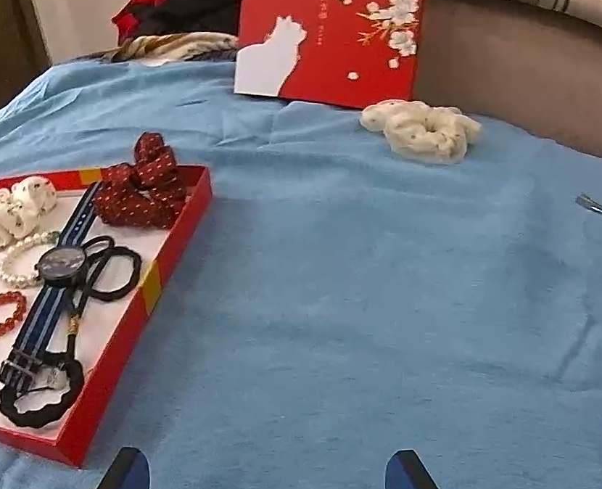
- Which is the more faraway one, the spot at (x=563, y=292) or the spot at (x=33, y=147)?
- Between the spot at (x=563, y=292) and the spot at (x=33, y=147), the greater distance from the camera belongs to the spot at (x=33, y=147).
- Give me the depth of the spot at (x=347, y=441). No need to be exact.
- Seen from the camera, the spot at (x=347, y=441) lies at a depth of 8 inches.
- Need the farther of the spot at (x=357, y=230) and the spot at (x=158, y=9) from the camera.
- When the spot at (x=357, y=230) and the spot at (x=158, y=9) are compared by camera distance, the farther is the spot at (x=158, y=9).
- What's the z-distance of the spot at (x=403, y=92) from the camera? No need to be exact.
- The distance from the camera to the spot at (x=403, y=92) is 21 inches.
